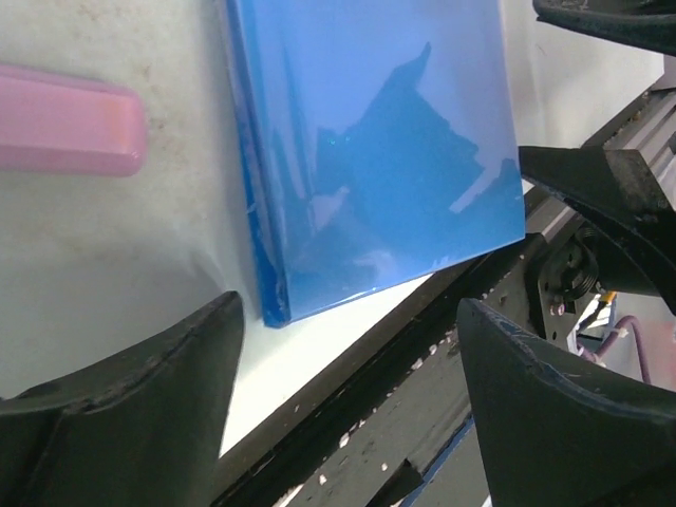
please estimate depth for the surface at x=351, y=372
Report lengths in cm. 20 cm
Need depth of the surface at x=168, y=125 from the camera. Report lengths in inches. 5 in
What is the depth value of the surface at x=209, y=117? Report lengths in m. 0.15 m
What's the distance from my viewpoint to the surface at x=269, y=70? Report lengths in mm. 149 mm
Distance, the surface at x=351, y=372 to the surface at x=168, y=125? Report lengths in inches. 5 in
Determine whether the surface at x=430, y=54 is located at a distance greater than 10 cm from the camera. yes
